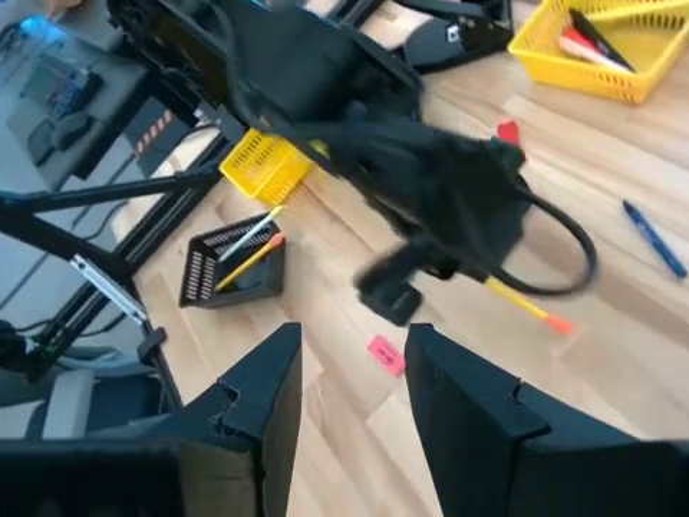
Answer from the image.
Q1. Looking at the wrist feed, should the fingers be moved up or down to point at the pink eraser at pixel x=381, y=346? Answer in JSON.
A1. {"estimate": "down"}

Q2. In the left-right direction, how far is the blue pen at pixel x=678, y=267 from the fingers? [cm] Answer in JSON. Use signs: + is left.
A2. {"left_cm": -30.2}

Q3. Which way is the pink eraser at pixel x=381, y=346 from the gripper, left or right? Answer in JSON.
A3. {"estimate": "right"}

